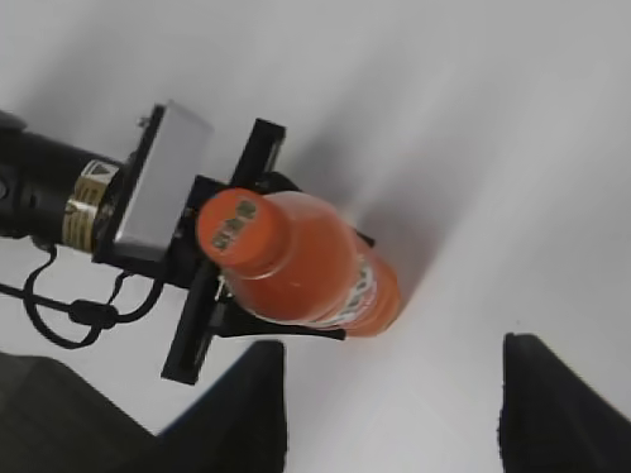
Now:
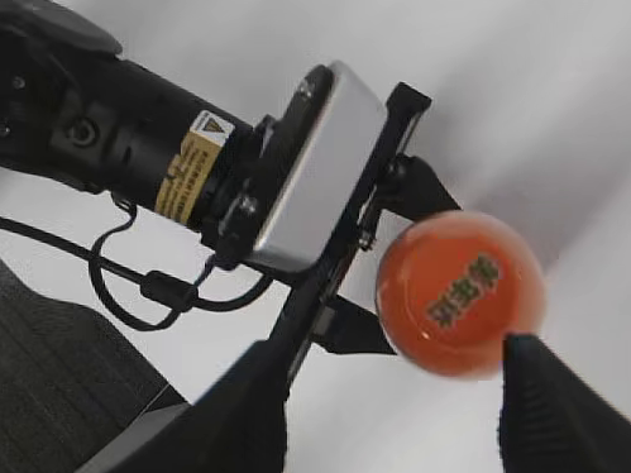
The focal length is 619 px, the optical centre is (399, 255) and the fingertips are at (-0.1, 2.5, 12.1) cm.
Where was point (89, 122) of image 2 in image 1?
[0, 180]
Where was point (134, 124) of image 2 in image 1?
[33, 176]
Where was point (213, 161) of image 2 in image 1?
[101, 195]
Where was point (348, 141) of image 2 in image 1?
[181, 153]
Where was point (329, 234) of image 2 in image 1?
[176, 224]
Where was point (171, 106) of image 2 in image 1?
[62, 159]
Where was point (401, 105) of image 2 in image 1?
[261, 134]
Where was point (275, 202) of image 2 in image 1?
[127, 204]
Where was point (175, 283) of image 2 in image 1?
[94, 306]
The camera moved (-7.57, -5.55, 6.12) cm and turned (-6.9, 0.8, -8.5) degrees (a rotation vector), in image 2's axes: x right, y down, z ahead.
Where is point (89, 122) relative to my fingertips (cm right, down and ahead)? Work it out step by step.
Match in image 1: (0, 180)
Lens distortion: small
Without the rotation = (0, 180) rotated by (6.9, -0.8, 8.5) degrees = (-2, 40)
Shift in x = -2 - 89 = -91 px
Pixels from centre = -2 - 399 = -401 px
Depth = (focal length · move right - pixels from centre · move ahead) / shift = (619 · (-7.57) - (-401) · 6.12) / (-91) = (-4685.83 - (-2454.12)) / (-91) = -2231.71 / (-91) = 24.5 cm
Right of the camera = (x - centre x) · depth / focal length = (89 - 399) · 24.5 / 619 = -12.3 cm
Down from the camera = (y - centre y) · depth / focal length = (122 - 255) · 24.5 / 619 = -5.3 cm
From the fingertips = (right, down, depth) - fingertips = (-12.3, -5.3, 24.5) - (-0.1, 2.5, 12.1) = (-12.2, -7.8, 12.4) cm
If I closed now, would that point be between the fingertips? no
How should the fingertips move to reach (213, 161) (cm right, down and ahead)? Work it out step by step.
Match in image 1: (101, 195)
Lens distortion: small
Without the rotation = (101, 195) rotated by (6.9, -0.8, 8.5) degrees = (101, 72)
Shift in x = 101 - 213 = -112 px
Pixels from centre = 101 - 399 = -298 px
Depth = (focal length · move right - pixels from centre · move ahead) / shift = (619 · (-7.57) - (-298) · 6.12) / (-112) = (-4685.83 - (-1823.76)) / (-112) = -2862.07 / (-112) = 25.6 cm
Right of the camera = (x - centre x) · depth / focal length = (213 - 399) · 25.6 / 619 = -7.7 cm
Down from the camera = (y - centre y) · depth / focal length = (161 - 255) · 25.6 / 619 = -3.9 cm
From the fingertips = (right, down, depth) - fingertips = (-7.7, -3.9, 25.6) - (-0.1, 2.5, 12.1) = (-7.6, -6.4, 13.5) cm
If I closed now, would that point be between the fingertips? no
